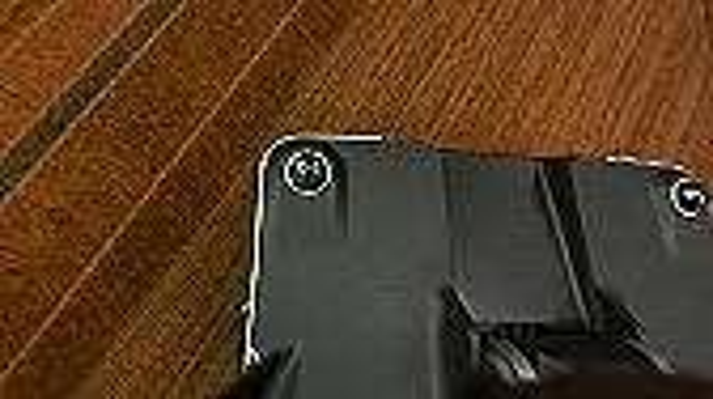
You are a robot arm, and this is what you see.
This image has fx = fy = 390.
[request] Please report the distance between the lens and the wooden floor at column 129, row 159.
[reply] 67.9 centimeters from the camera.
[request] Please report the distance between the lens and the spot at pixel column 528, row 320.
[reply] 46.5 centimeters from the camera.
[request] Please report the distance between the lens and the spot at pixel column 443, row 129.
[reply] 82.2 centimeters from the camera.
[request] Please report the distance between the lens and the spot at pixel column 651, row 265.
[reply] 50.4 centimeters from the camera.
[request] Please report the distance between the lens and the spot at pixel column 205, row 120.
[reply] 71.5 centimeters from the camera.
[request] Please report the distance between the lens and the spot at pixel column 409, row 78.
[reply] 82.5 centimeters from the camera.
